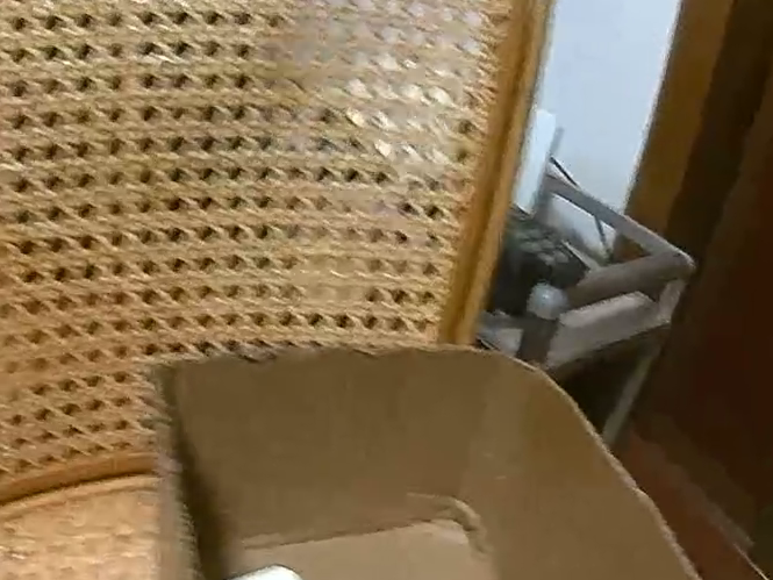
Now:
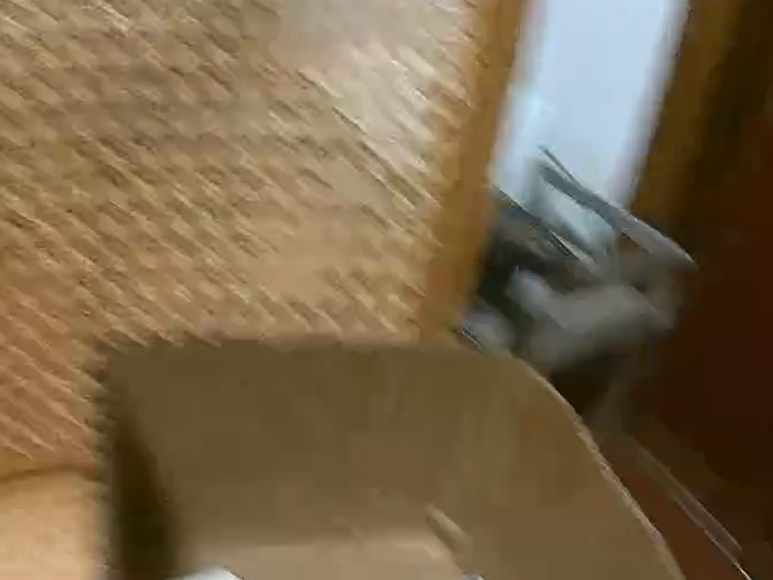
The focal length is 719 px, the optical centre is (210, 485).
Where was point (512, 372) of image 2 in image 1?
[525, 375]
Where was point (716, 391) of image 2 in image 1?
[721, 388]
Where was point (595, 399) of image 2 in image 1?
[608, 400]
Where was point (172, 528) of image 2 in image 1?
[227, 523]
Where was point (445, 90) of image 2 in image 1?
[462, 118]
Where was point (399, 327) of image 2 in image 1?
[425, 335]
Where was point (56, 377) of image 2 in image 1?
[122, 385]
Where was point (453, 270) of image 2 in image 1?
[475, 283]
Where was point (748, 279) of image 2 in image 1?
[748, 278]
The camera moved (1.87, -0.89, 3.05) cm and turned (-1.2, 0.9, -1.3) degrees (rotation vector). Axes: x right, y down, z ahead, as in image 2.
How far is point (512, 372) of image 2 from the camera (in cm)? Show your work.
Same point in image 1: (525, 375)
Lens distortion: too large to triangulate
Depth ≈ 25.3 cm
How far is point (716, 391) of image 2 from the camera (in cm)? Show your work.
Same point in image 1: (721, 388)
Lens distortion: too large to triangulate
Depth ≈ 88.5 cm
